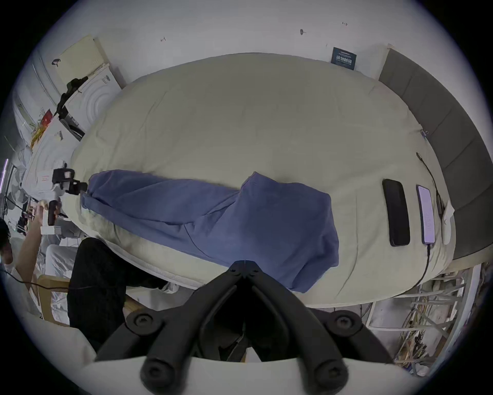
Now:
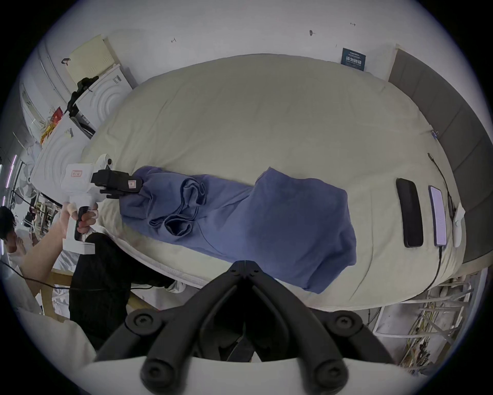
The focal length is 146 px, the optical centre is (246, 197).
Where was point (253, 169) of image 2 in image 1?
[239, 173]
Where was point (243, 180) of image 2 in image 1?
[229, 184]
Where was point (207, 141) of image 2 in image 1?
[194, 145]
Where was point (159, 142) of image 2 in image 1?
[147, 146]
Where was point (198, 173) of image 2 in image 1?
[185, 177]
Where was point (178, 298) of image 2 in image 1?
[174, 298]
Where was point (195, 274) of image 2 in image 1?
[187, 276]
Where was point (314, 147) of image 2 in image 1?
[300, 150]
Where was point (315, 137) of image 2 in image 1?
[301, 140]
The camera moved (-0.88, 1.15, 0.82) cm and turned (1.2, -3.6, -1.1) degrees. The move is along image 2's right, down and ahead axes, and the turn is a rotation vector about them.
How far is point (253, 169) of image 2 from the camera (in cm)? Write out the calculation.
Match in image 1: (239, 173)
Lens distortion: small
With the camera's turn undone = (239, 173) rotated by (-1.2, 3.6, 1.1) degrees = (249, 176)
Shift in y = 176 − 169 = 7 px, too small to triangulate
Depth by eye ≈ 26.1 cm
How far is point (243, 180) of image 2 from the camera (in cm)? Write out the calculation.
Match in image 1: (229, 184)
Lens distortion: small
With the camera's turn undone = (229, 184) rotated by (-1.2, 3.6, 1.1) degrees = (238, 187)
Shift in y = 187 − 180 = 7 px, too small to triangulate
Depth by eye ≈ 25.7 cm
